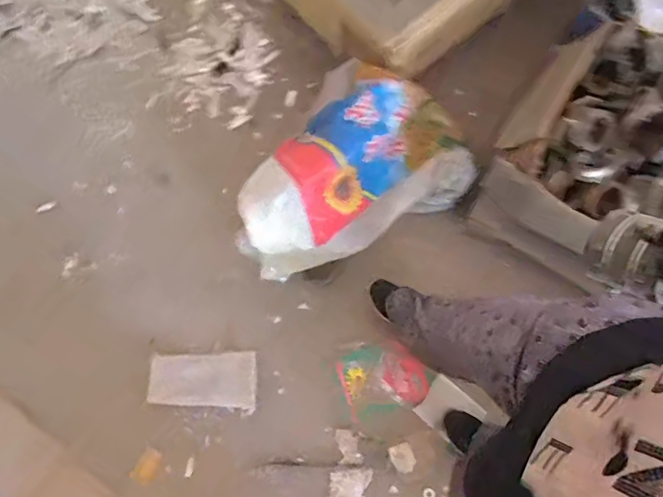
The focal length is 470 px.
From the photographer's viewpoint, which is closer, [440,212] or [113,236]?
[440,212]

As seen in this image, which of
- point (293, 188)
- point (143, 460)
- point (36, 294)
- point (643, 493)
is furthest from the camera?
point (36, 294)

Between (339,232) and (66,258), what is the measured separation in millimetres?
920

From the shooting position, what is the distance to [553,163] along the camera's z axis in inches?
42.15

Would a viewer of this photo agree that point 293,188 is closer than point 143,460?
Yes

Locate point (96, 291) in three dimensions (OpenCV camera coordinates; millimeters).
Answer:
(-741, 137, 1478)

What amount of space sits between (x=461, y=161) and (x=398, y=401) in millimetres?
675

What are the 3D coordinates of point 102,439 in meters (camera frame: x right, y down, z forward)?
(-0.670, 0.558, 1.366)

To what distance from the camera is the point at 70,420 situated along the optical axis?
138.3 centimetres

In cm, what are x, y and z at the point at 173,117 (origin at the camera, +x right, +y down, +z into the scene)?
(-52.9, -43.9, 156.6)

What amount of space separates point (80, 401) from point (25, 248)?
1.701 feet

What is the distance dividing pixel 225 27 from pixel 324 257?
0.989 meters

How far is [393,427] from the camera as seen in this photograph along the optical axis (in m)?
1.275

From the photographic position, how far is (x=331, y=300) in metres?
1.324

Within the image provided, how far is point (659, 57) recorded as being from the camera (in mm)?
1106

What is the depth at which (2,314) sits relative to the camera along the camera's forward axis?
4.733 feet

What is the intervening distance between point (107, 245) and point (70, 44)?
0.769 metres

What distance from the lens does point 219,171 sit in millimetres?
1471

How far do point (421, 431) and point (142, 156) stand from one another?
47.35 inches

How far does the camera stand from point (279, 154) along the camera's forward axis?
1.222m

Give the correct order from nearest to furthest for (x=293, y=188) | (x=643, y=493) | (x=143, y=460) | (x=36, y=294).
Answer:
(x=643, y=493) → (x=293, y=188) → (x=143, y=460) → (x=36, y=294)

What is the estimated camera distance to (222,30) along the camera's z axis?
63.64 inches

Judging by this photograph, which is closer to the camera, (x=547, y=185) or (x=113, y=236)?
(x=547, y=185)
